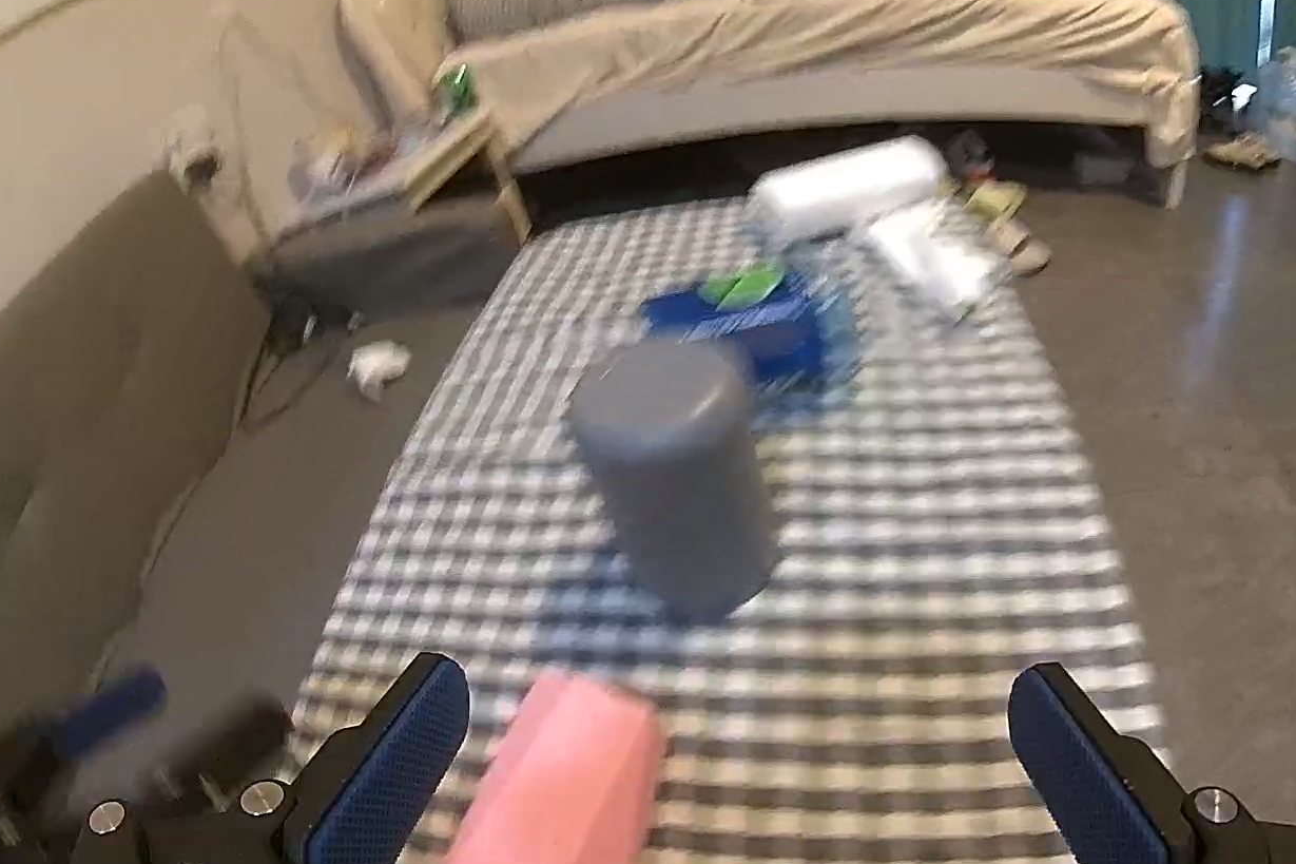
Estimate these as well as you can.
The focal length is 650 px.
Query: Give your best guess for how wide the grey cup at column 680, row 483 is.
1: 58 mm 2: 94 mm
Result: 1
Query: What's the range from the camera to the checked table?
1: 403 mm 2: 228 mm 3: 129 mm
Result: 2
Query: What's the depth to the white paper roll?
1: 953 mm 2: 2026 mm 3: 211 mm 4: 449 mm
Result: 4
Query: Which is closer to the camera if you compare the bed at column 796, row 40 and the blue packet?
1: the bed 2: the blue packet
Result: 2
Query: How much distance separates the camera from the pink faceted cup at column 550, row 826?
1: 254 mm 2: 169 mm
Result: 2
